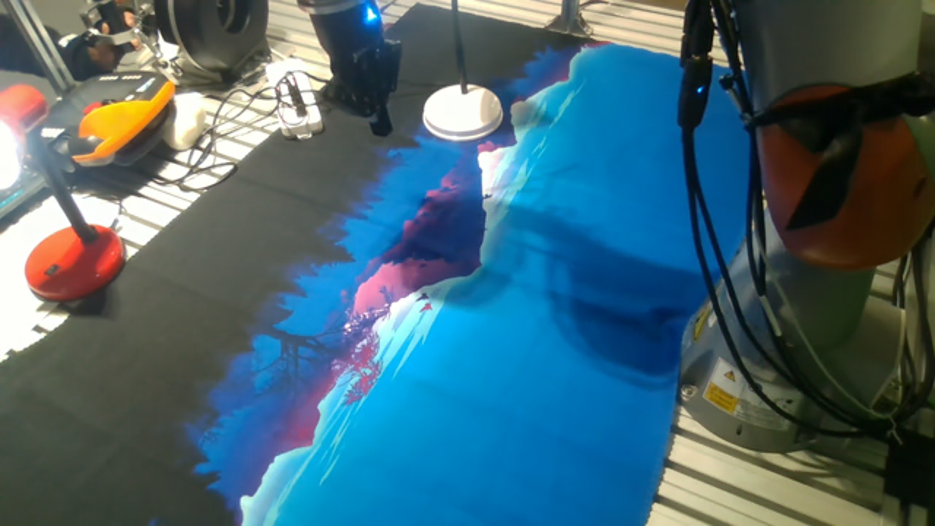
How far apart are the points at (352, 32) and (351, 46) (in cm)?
1.4
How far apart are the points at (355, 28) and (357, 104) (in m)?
0.09
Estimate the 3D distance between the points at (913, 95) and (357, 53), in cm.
53.2
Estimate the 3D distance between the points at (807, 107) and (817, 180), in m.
0.05
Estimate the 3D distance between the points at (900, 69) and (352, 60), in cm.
52.2
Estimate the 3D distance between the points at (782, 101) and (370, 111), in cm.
46.9
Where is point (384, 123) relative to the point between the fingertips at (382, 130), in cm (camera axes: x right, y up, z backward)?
0.5, 0.8, 0.7
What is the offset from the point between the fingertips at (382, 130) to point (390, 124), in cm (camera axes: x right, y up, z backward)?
1.2, 0.6, 0.7
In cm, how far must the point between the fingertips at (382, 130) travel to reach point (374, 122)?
2.9
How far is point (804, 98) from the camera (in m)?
0.48
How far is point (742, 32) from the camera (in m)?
0.51
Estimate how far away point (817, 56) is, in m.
0.46
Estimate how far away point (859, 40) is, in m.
0.45
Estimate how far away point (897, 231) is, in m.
0.48
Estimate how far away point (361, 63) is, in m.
0.75
